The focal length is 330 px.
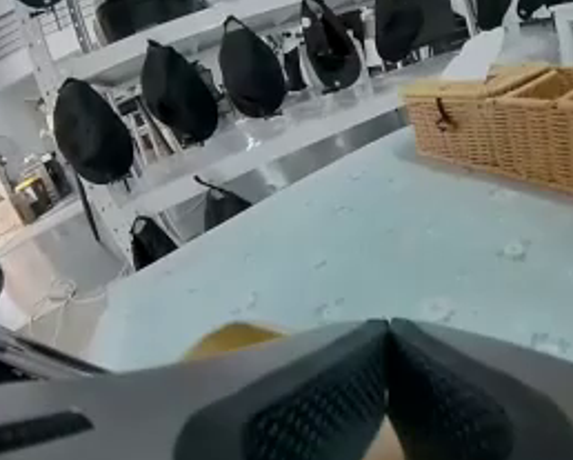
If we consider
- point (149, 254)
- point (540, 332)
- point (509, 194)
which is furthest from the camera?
point (149, 254)

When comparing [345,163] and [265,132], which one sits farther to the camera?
[265,132]

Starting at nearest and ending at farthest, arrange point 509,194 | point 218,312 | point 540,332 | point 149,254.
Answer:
point 540,332, point 509,194, point 218,312, point 149,254

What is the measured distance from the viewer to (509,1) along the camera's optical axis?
818 mm

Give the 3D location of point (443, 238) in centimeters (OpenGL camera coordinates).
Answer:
(13.4, -1.2, -27.3)

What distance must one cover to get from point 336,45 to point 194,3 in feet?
1.48

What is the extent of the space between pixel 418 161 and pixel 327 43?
550 mm

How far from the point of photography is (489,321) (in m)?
0.19

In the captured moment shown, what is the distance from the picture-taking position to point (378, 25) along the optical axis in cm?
80.4

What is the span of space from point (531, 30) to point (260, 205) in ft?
4.70

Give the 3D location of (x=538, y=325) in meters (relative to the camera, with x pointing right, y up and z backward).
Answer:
(0.143, -0.065, -0.164)

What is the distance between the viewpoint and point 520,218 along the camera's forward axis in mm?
239

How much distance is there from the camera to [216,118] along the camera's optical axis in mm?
809

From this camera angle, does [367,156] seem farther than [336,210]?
Yes

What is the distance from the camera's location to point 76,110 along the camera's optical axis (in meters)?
0.68

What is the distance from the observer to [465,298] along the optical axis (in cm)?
21.2

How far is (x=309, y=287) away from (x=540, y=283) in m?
0.19

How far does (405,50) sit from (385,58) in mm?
68

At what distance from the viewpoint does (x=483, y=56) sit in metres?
0.34

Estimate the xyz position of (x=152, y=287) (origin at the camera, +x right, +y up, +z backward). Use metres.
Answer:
(-0.171, -0.075, -0.444)

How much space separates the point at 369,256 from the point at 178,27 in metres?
0.73

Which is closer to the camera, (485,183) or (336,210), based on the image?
(485,183)

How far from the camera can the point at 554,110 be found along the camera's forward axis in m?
0.20
